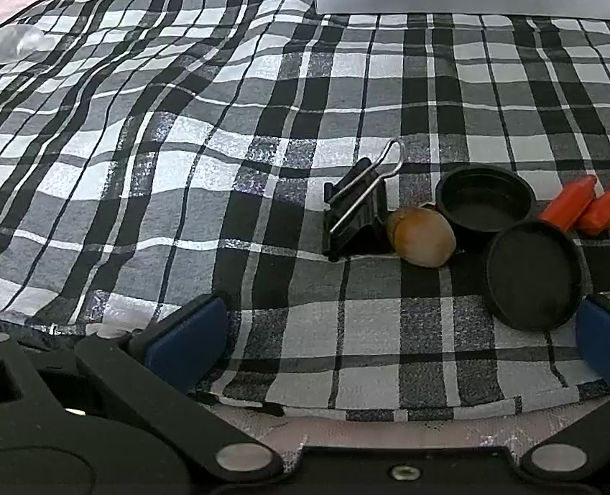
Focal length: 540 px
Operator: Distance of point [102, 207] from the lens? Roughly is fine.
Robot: Somewhere near 20 cm.
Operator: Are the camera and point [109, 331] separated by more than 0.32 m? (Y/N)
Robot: N.
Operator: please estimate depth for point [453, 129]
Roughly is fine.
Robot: It's roughly 21 cm from the lens.
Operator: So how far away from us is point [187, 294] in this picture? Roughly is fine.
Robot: Roughly 17 cm.
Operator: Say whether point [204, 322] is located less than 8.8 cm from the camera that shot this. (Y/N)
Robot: N.
